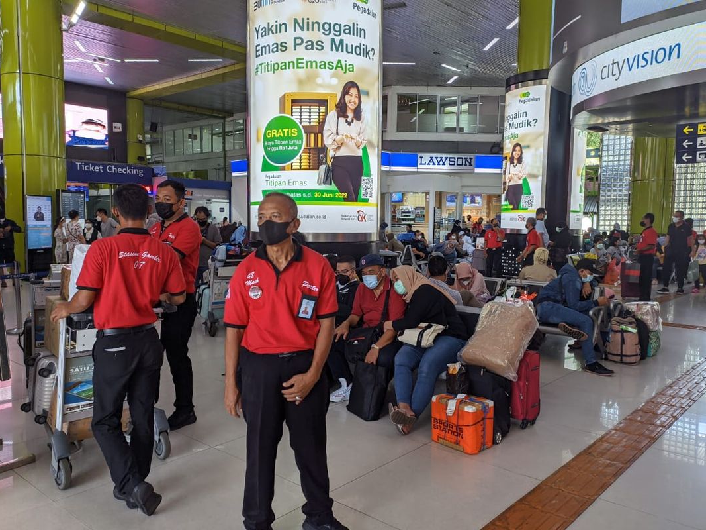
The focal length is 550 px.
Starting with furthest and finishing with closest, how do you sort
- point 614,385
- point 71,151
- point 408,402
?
point 71,151 > point 614,385 > point 408,402

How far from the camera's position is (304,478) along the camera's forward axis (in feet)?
8.22

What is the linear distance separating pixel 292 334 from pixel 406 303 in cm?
221

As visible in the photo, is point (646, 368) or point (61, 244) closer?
point (646, 368)

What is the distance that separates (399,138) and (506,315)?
21144 mm

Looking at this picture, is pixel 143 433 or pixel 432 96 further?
pixel 432 96

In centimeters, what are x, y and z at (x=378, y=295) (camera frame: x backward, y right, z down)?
(-469, 21, 26)

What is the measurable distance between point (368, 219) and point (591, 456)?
340 cm

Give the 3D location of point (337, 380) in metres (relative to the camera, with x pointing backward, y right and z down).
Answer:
(-5.00, -0.14, 1.05)

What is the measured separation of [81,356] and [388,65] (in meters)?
19.8

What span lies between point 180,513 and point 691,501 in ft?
9.23

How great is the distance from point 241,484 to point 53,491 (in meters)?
1.05

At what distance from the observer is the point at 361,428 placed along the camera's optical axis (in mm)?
4174

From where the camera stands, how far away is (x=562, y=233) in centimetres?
1183

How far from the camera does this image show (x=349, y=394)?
15.4 ft

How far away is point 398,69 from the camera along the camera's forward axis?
70.8ft

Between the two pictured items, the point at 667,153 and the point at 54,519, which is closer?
the point at 54,519

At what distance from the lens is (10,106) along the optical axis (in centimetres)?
1236

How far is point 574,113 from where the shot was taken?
8.19ft

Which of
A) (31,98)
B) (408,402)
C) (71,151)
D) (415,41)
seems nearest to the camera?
(408,402)

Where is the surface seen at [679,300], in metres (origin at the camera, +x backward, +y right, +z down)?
(-11.56, 6.74, 0.73)

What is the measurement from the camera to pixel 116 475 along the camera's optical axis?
2.83 m

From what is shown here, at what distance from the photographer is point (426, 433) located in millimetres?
4130
